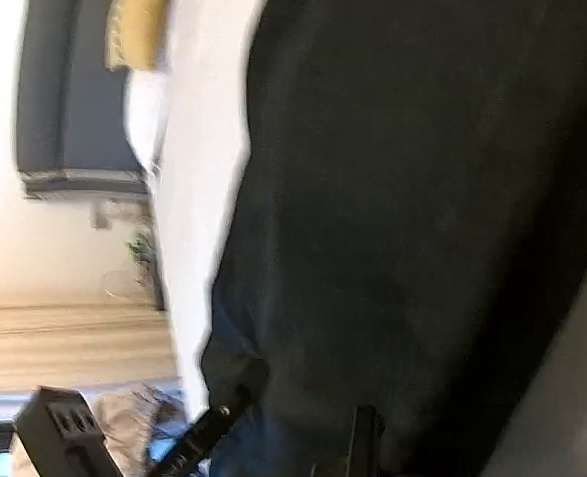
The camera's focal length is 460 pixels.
Say whether the surface at 17,303 sits closer to the lens than the surface at 79,45 does.
No
Say whether the surface at 91,79 sits closer to the lens than the surface at 2,256 does.
Yes
Say whether the surface at 76,18 sits closer to the lens than the surface at 579,264 does.
No
Depth of the surface at 73,56 from the viewer?
I'd estimate 1.64m.
